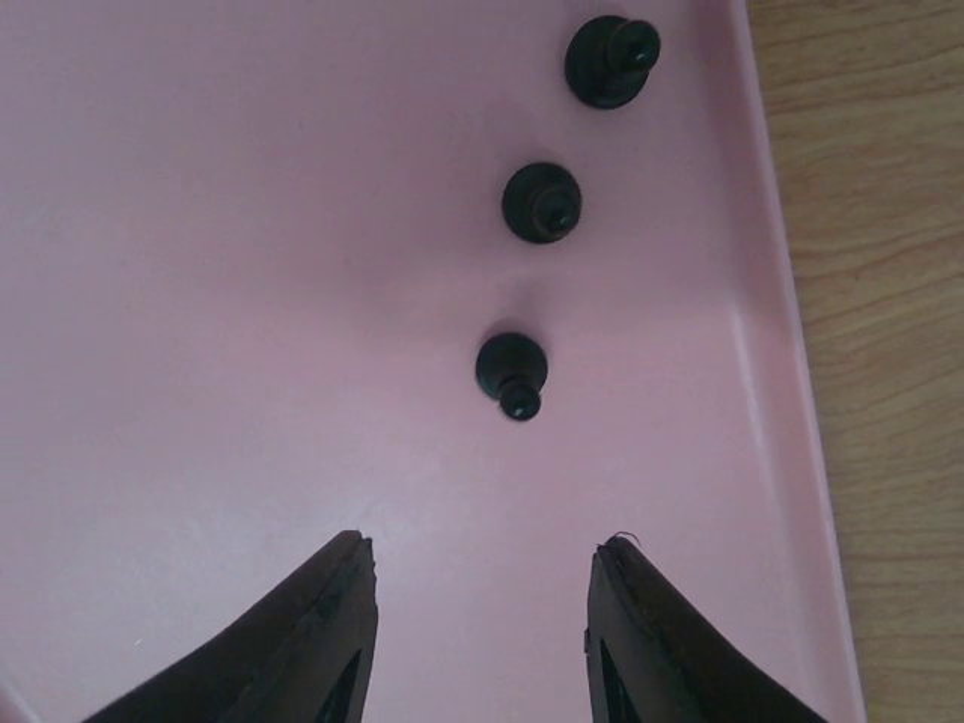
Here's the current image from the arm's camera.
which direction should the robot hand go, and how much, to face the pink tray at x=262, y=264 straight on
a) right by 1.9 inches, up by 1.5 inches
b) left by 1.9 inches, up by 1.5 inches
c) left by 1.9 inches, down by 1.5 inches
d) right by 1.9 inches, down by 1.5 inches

b

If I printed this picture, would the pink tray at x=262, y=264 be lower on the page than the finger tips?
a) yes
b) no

b

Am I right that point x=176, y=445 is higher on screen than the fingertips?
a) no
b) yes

b

